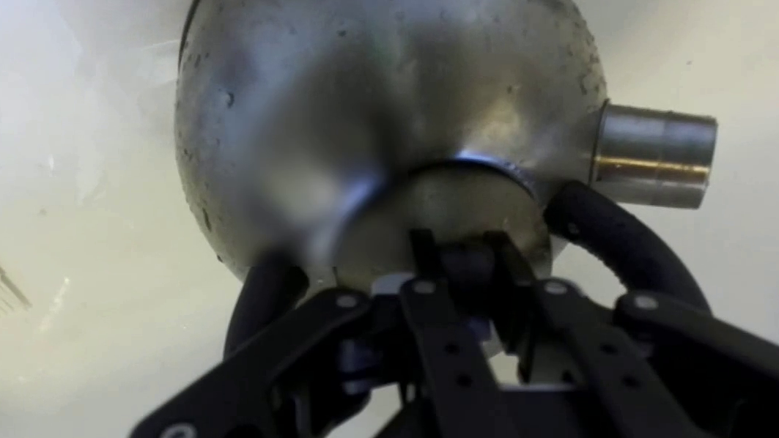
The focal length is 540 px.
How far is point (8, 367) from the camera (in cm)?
36.1
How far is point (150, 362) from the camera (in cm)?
37.1
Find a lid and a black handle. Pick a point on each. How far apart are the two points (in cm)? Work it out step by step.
Lid: pixel (449, 199), depth ≈ 15.0 cm
Black handle: pixel (625, 247), depth ≈ 14.9 cm
Offset across the image ≈ 5.0 cm
Depth offset = 15.0 - 14.9 = 0.1 cm
Straight-line distance = √(offset across the image² + depth offset²) = √(5.0² + 0.1²) = 5.0 cm
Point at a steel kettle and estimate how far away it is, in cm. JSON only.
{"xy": [390, 79], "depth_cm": 14.7}
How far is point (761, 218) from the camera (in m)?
0.411
